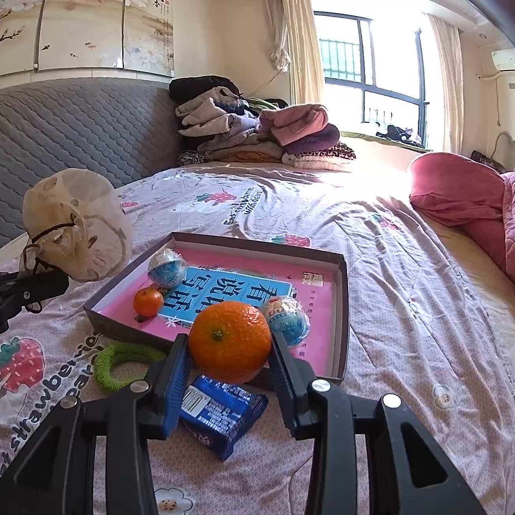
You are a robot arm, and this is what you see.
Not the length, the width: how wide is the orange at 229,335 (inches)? Approximately 1.5 inches
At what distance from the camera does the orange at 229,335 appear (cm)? Approximately 10.0 centimetres
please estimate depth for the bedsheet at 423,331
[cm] Approximately 23.0 centimetres
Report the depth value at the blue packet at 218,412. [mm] Approximately 164 millimetres
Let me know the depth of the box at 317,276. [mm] Approximately 342 millimetres
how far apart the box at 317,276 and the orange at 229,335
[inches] Approximately 10.8 inches
